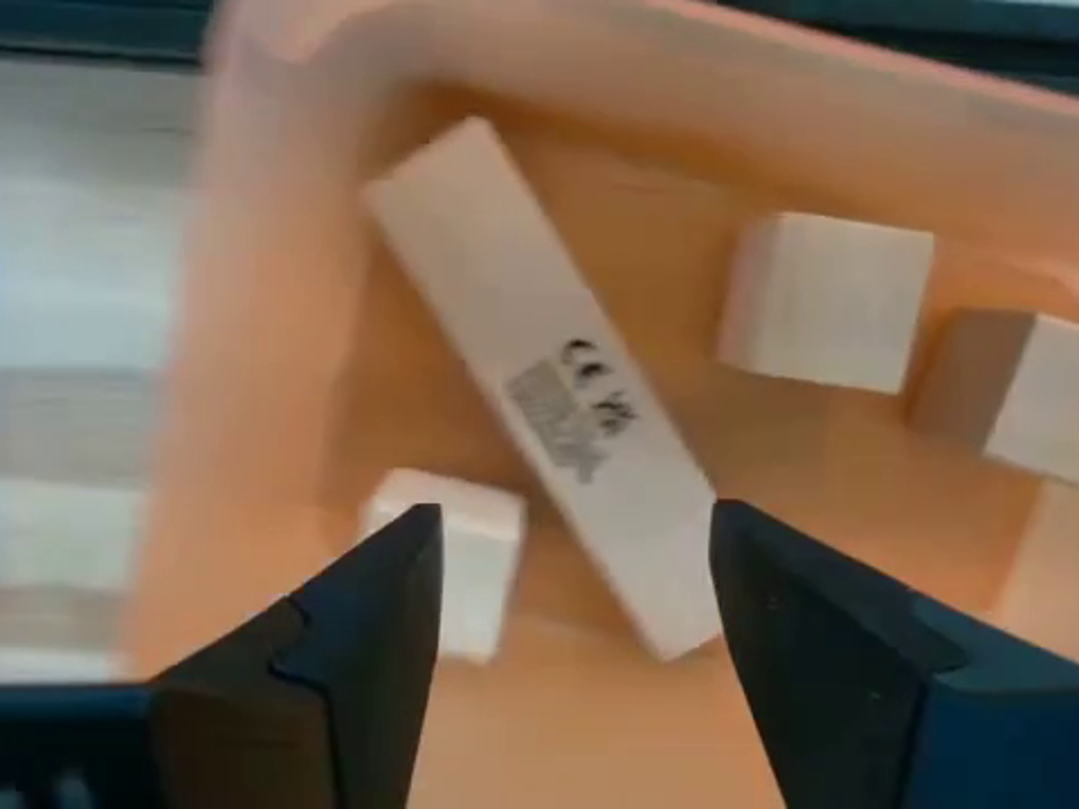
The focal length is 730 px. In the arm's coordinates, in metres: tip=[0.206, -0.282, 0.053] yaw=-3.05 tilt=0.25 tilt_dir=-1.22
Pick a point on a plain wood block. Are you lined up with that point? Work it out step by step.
Plain wood block: pixel (828, 273)
Spot straight below the gripper: (577, 467)
Offset right in the image ~ 0.049 m
Offset up in the image ~ 0.042 m
Image right, in the arm's axes = (cos(yaw), sin(yaw)) = (cos(-3.05), sin(-3.05)) = (-0.996, -0.091)
Image up, in the arm's axes = (-sin(yaw), cos(yaw)) = (0.091, -0.996)
Move = offset right * image right + offset up * image up = 0.049 * (-0.996, -0.091) + 0.042 * (0.091, -0.996) = (-0.045, -0.046) m
Target = tip + move = (0.206, -0.282) + (-0.045, -0.046) = (0.161, -0.328) m
Length of the move = sqrt((-0.045)**2 + (-0.046)**2) = 0.064 m
Lined up (within 0.02 m)? 0.064 >= 0.02, so no
